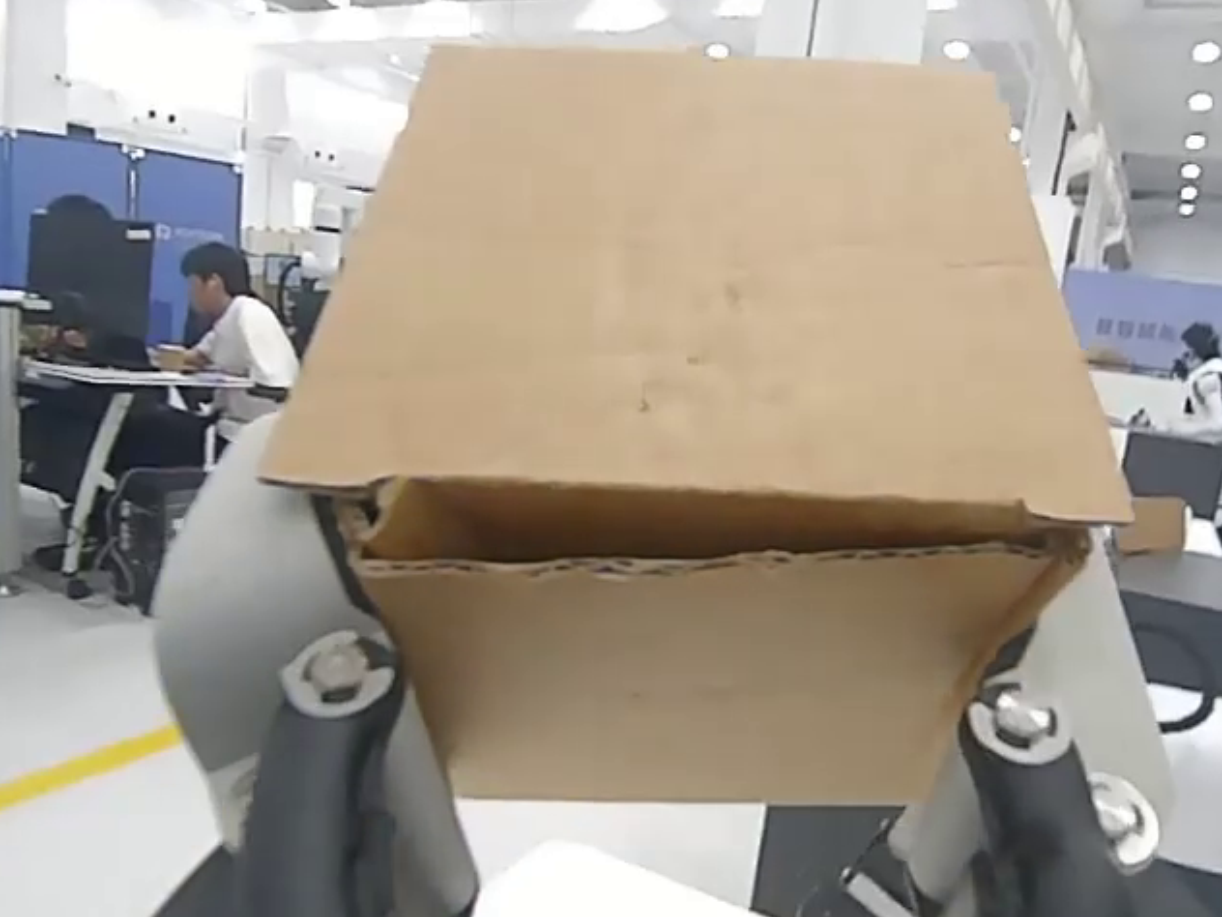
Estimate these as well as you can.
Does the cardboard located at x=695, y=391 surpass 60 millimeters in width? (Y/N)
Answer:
Y
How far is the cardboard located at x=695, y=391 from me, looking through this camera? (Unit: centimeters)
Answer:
The distance between the lens and the cardboard located at x=695, y=391 is 9.4 centimeters.
